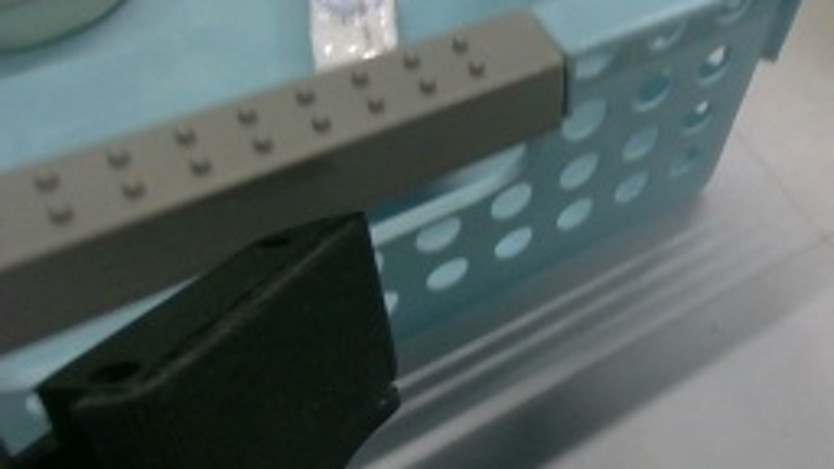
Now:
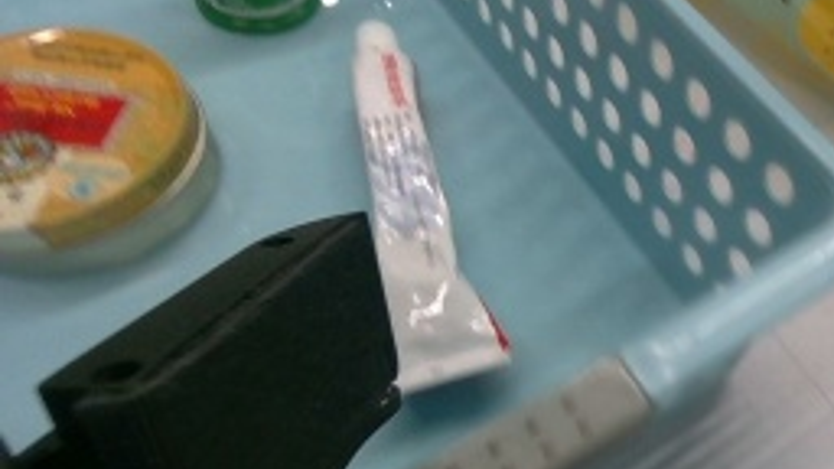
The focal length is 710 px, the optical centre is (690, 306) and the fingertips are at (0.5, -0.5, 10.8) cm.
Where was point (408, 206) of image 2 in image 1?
out of view
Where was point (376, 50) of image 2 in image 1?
out of view
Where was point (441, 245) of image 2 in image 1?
[381, 31]
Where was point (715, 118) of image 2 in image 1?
out of view
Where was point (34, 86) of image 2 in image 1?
out of view
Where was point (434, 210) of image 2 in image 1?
out of view
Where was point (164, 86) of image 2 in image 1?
out of view
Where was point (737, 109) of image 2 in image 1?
out of view
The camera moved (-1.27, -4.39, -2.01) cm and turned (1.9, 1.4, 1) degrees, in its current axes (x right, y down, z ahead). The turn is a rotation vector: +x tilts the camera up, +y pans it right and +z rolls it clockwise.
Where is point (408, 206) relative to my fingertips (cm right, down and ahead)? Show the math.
Match in image 1: out of view, so can't triangulate
Depth ≈ 19.6 cm
Right of the camera = (x - centre x) × depth / focal length = (408 - 690) × 19.6 / 710 = -7.8 cm
Down from the camera = (y - centre y) × depth / focal length = (206 - 306) × 19.6 / 710 = -2.8 cm
From the fingertips = (right, down, depth) - fingertips = (-7.8, -2.8, 19.6) - (0.5, -0.5, 10.8) = (-8.3, -2.3, 8.8) cm
Would the fingertips close on that exact spot? no
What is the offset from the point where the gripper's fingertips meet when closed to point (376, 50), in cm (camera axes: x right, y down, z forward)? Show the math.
Match in image 1: out of view, so can't triangulate
Depth ≈ 22.1 cm
Right of the camera ≈ -9.9 cm
Down from the camera ≈ -8.1 cm
From the fingertips = (right, down, depth) - fingertips = (-9.9, -8.1, 22.1) - (0.5, -0.5, 10.8) = (-10.4, -7.6, 11.3) cm
Would the fingertips close on that exact spot? no
